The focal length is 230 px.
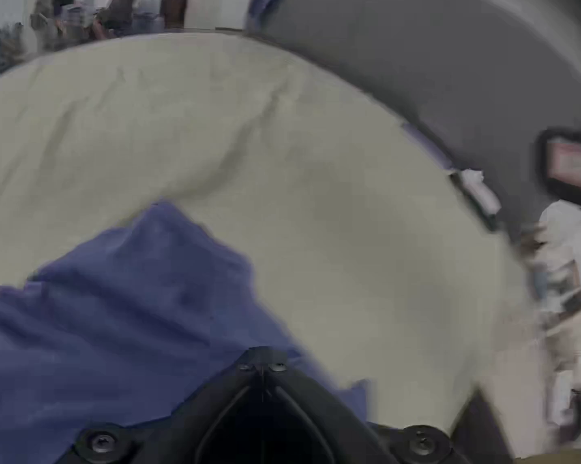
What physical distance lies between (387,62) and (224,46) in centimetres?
52.7

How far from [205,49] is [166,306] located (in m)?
0.754

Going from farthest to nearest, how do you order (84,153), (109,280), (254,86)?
(254,86) → (84,153) → (109,280)

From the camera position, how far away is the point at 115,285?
80mm

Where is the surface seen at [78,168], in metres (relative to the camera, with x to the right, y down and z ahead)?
(-0.189, -0.063, 0.144)

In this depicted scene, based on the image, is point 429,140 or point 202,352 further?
point 429,140

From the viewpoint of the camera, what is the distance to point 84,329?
2.70 inches

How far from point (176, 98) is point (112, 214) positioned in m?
0.225

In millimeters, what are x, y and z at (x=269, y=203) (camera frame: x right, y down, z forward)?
(-18, -25, 199)

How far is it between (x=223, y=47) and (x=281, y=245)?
77.6 centimetres

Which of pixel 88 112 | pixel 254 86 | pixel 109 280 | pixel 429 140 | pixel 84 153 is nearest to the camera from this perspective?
pixel 109 280

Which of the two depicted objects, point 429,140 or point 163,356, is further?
point 429,140

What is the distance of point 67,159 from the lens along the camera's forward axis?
14.5cm

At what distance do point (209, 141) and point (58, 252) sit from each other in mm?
176

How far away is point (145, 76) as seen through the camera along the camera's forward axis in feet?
0.991

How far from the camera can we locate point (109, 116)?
0.202 m

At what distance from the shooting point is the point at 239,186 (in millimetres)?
196

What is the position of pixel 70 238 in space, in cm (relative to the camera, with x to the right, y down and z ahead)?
(-15.0, 0.2, 11.0)

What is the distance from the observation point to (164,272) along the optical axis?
0.307 feet

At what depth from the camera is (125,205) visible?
0.466ft

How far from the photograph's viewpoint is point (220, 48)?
570mm

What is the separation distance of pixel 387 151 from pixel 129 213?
40.6cm
